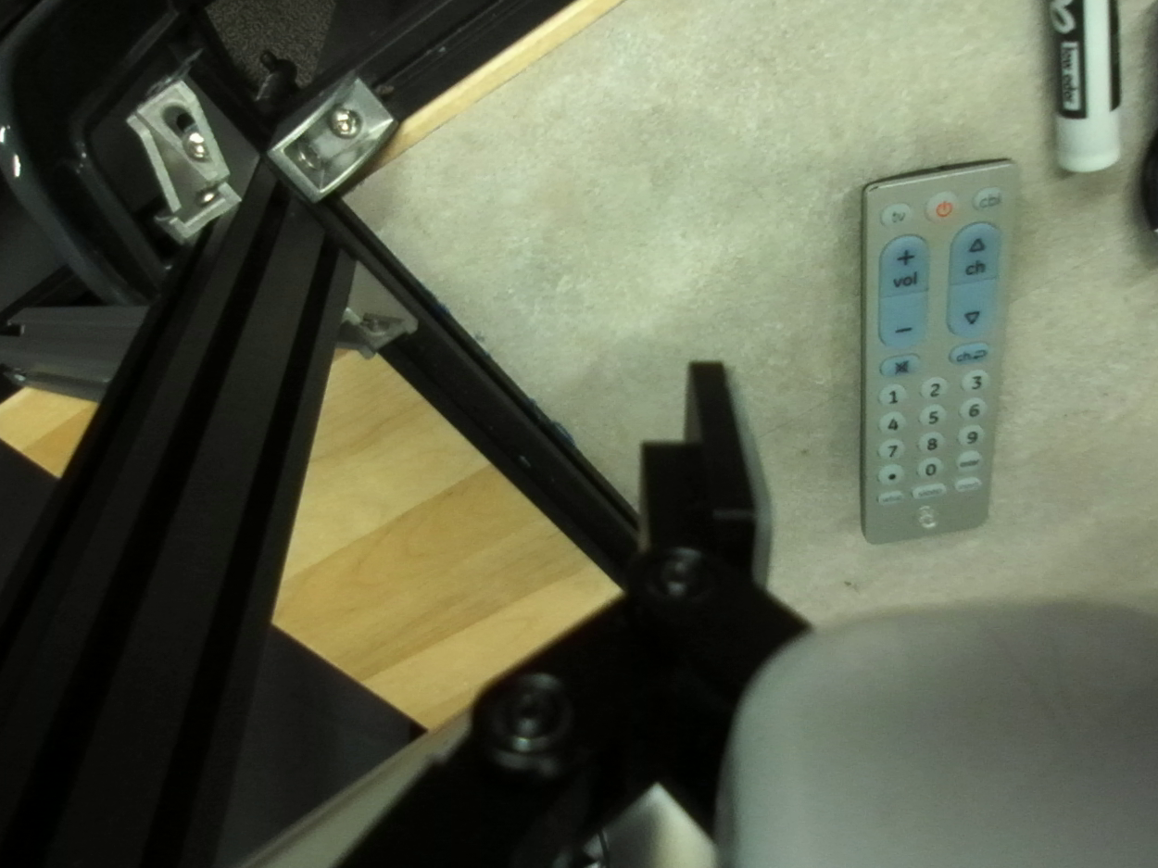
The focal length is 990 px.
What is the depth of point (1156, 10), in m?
0.295
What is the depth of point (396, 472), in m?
0.376
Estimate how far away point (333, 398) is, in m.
0.351
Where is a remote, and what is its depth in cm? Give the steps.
Location: (938, 353)
Edge pixels: (862, 351), (1002, 351)
Span in pixels = 1002 − 862 = 140 px
Actual span ≈ 4.9 cm
Depth = focal length × actual span / span in pixels = 990 × 4.9 / 140 = 34.6 cm
